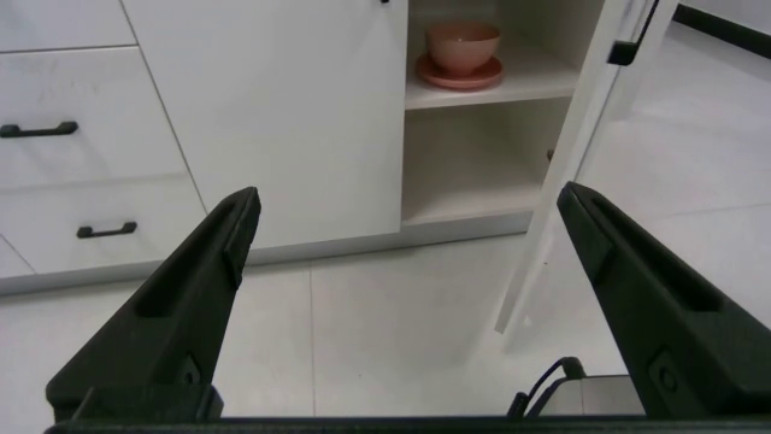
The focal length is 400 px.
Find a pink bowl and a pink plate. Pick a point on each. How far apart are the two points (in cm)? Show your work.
Pink bowl: at (464, 44), depth ≈ 69.6 cm
Pink plate: at (459, 76), depth ≈ 73.2 cm
Gap across the image ≈ 4.5 cm
Depth gap = 73.2 - 69.6 = 3.6 cm
Total distance = sqrt(gap across the image^2 + depth gap^2) = sqrt(4.5^2 + 3.6^2) = 5.8 cm
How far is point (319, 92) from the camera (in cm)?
63.6
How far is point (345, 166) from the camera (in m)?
0.736
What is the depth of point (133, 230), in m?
0.733
